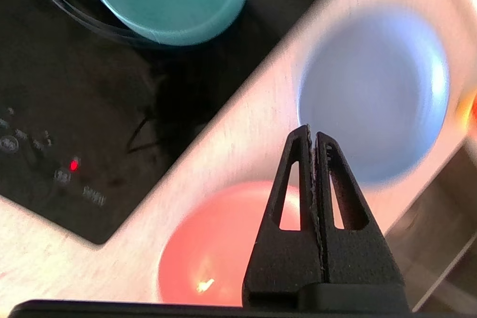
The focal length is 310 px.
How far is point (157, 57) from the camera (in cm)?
28.9
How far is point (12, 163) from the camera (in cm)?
27.0
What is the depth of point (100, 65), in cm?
27.5
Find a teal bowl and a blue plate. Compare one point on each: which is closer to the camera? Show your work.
Teal bowl: at (178, 10), depth ≈ 28.1 cm
Blue plate: at (374, 87), depth ≈ 37.8 cm
Compare the depths: 28.1 < 37.8
Closer: teal bowl
